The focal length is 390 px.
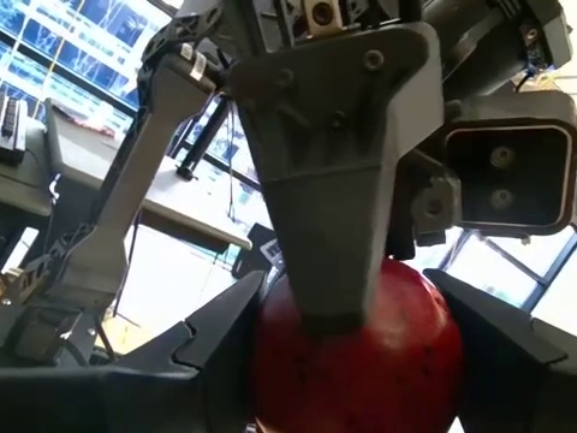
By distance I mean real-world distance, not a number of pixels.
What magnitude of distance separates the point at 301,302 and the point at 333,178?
0.028 meters

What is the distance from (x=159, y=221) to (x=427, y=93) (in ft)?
2.672

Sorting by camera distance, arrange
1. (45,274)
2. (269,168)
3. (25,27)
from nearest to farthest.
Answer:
(269,168) < (45,274) < (25,27)

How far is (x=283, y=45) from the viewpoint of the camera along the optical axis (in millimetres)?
120

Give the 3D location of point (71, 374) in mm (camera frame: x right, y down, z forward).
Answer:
(-19, 14, 36)

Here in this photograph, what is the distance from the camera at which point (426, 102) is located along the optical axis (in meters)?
0.104

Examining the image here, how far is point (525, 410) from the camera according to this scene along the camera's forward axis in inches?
2.35

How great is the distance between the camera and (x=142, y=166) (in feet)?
1.424

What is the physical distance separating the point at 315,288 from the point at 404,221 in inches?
3.67

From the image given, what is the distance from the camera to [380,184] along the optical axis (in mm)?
80

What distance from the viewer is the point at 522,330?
2.60 inches

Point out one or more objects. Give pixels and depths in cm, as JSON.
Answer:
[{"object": "round dark-red fruit", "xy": [360, 350], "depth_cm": 6.9}]

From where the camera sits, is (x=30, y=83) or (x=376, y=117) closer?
(x=376, y=117)

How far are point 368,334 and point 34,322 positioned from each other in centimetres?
48.3

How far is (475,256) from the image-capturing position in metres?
4.166

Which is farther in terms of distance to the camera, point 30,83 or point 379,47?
point 30,83

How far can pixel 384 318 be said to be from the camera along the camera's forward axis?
2.82 inches

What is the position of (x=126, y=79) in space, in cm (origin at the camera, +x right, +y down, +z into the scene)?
(-126.8, -107.7, 313.2)
